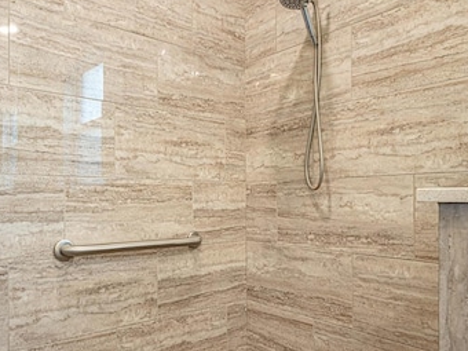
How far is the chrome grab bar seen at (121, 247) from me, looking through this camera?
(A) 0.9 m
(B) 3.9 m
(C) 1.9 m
(C) 1.9 m
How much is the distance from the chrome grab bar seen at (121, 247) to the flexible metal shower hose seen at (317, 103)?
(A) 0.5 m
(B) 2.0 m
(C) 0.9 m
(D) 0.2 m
(C) 0.9 m
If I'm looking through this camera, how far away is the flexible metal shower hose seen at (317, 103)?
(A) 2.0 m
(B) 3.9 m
(A) 2.0 m
